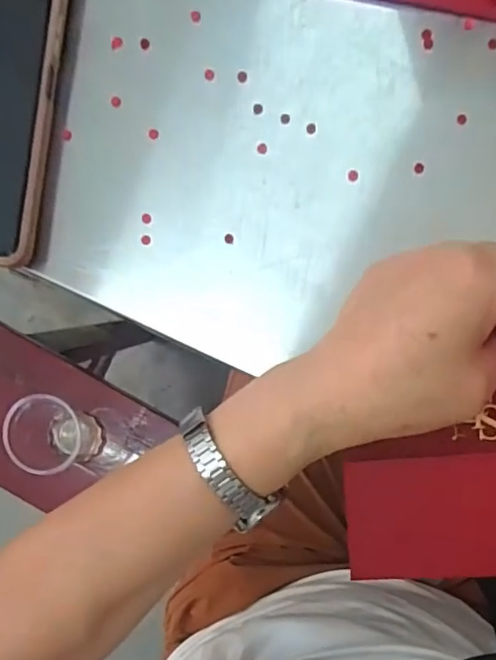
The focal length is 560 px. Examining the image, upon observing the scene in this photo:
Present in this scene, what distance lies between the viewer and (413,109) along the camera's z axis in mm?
322

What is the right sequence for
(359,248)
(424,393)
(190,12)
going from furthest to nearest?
(190,12)
(359,248)
(424,393)

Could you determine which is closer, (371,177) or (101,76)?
(371,177)

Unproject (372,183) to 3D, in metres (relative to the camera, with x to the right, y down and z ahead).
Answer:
(0.065, -0.067, 0.317)

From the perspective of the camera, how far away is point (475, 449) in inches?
10.93

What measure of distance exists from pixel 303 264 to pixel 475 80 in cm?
12.3

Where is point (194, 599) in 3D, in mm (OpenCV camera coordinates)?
(-45, 222, 419)

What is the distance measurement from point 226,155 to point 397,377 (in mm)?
165

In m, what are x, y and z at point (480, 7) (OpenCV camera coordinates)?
(0.114, -0.145, 0.320)

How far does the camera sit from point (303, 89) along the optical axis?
0.330 m

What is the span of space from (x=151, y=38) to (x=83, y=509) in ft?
0.806

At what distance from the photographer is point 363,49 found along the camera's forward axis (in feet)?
1.081

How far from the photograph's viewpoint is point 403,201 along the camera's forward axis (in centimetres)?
31.5

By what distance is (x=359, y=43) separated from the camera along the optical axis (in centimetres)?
33.0

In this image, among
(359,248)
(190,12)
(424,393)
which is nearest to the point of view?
(424,393)

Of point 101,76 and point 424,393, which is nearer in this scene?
point 424,393

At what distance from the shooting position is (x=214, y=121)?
336 millimetres

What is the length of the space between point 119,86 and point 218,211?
82mm

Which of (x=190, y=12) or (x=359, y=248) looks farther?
(x=190, y=12)

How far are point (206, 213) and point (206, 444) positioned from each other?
5.51 inches

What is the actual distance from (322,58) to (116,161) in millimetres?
117

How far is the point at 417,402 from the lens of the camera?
0.225 m

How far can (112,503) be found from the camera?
24.0 cm
